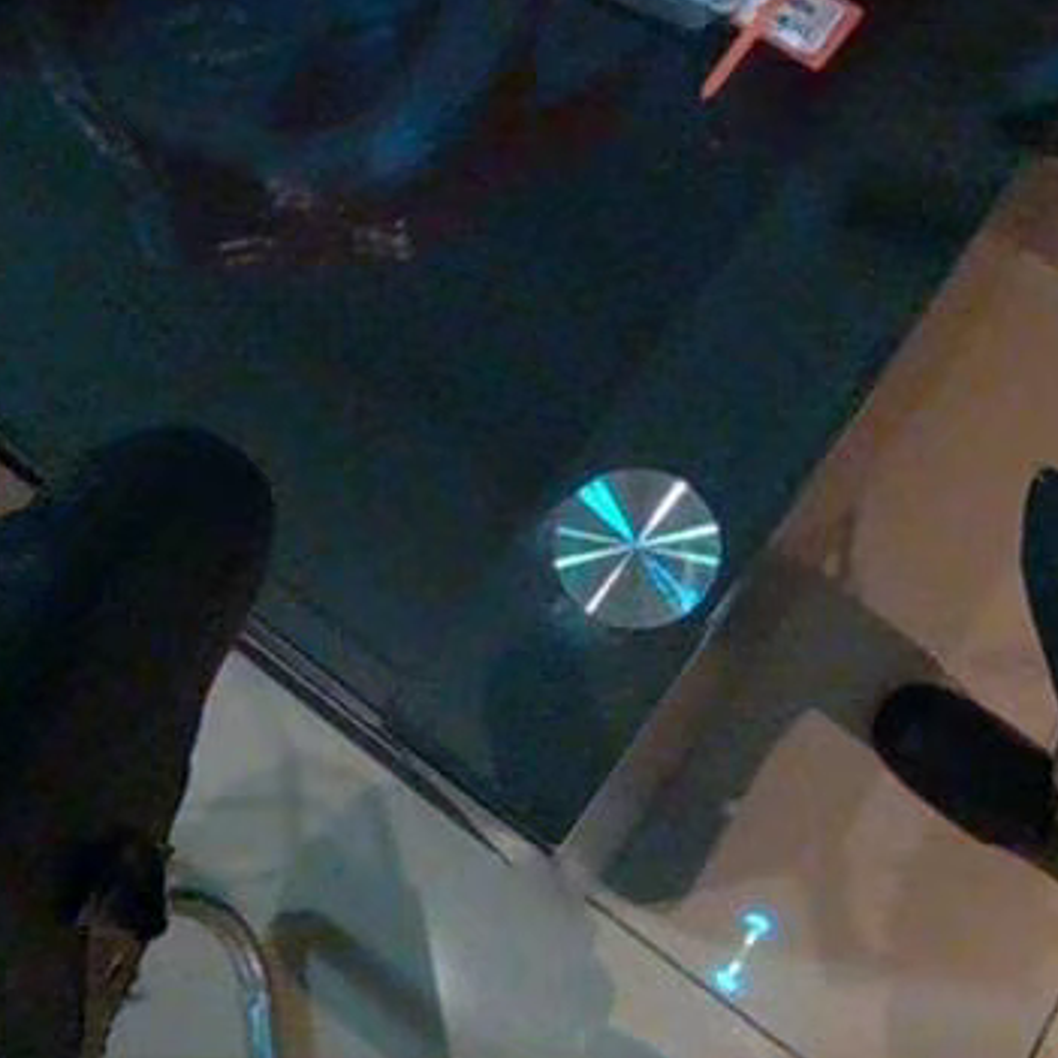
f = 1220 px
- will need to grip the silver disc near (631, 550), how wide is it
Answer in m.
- Looks like 0.029 metres.
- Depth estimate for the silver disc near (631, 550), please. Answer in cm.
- About 20.8 centimetres.
